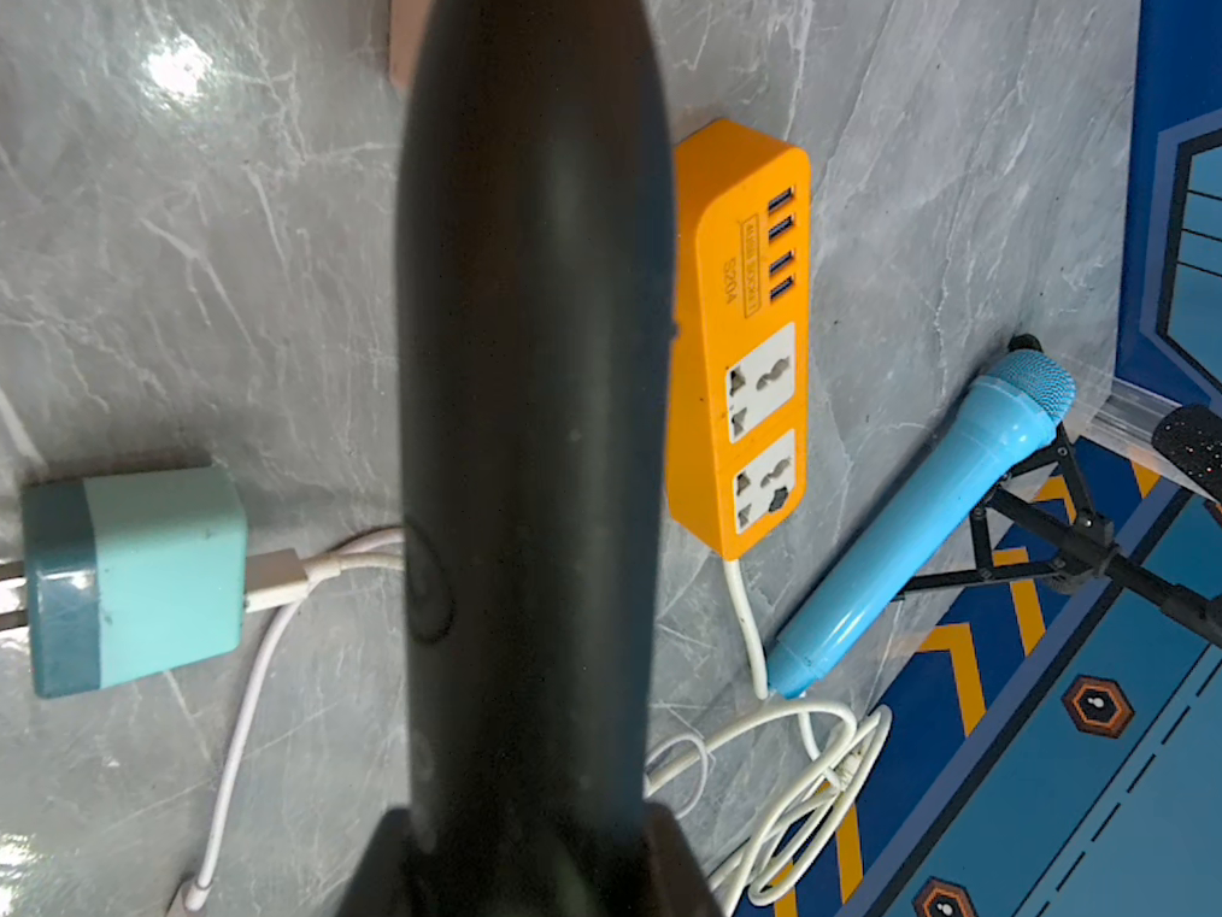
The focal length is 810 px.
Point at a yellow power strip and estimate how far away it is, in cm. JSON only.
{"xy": [744, 178], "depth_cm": 23.7}
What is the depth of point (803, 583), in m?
0.461
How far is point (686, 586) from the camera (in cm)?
38.2
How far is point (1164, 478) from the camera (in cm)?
70.7
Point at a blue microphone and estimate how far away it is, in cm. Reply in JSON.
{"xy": [1017, 399], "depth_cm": 45.1}
